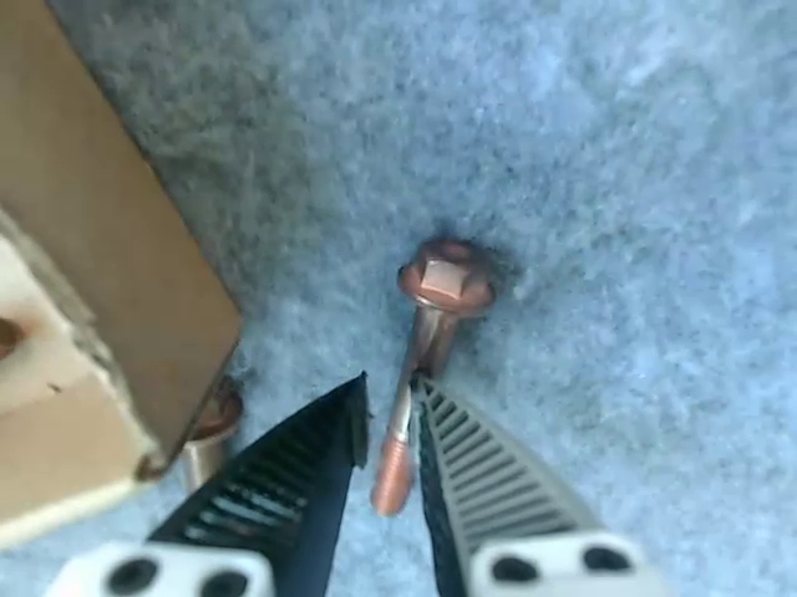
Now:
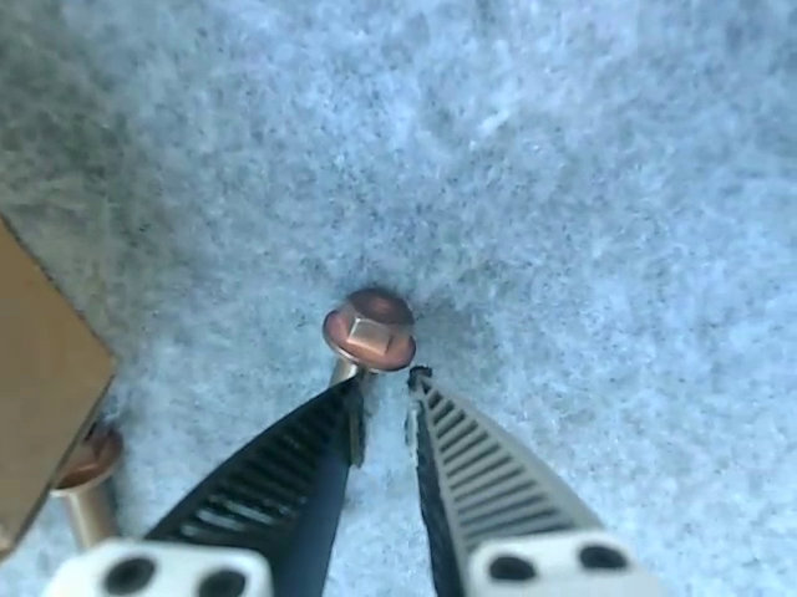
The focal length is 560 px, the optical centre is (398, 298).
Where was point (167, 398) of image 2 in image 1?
[289, 360]
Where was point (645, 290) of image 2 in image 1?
[794, 262]
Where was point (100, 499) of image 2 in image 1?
[216, 460]
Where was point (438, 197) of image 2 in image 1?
[577, 154]
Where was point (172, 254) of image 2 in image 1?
[307, 210]
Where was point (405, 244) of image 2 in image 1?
[538, 204]
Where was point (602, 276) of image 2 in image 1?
[747, 244]
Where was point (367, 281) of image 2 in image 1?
[495, 242]
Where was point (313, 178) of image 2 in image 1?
[450, 130]
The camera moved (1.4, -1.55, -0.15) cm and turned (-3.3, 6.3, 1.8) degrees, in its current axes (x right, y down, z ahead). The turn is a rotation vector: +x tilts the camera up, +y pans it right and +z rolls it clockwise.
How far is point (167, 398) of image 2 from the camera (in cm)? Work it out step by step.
Match in image 1: (289, 360)
Lens distortion: small
Corrected for the turn = (289, 360) rotated by (3.3, -6.3, -1.8) degrees = (226, 333)
Disparity in y = 333 - 398 = -65 px
Pixels from centre = 333 - 298 = 35 px
Depth = (focal length * move down - pixels from centre * move ahead) / disparity = (560 * (-1.55) - 35 * (-0.15)) / (-65) = (-868 - (-5.25)) / (-65) = -862.75 / (-65) = 13.3 cm
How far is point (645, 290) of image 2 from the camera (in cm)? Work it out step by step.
Match in image 1: (794, 262)
Lens distortion: small
Corrected for the turn = (794, 262) rotated by (3.3, -6.3, -1.8) degrees = (708, 222)
Disparity in y = 222 - 290 = -68 px
Pixels from centre = 222 - 298 = -76 px
Depth = (focal length * move down - pixels from centre * move ahead) / disparity = (560 * (-1.55) - (-76) * (-0.15)) / (-68) = (-868 - 11.4) / (-68) = -879.4 / (-68) = 12.9 cm
